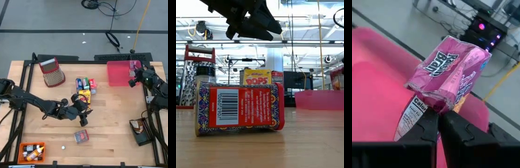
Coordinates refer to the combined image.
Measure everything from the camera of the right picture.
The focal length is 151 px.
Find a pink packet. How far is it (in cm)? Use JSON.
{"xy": [445, 74], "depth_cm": 9.9}
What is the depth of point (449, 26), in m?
2.592
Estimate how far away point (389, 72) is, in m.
0.290
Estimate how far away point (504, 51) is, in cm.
232.9
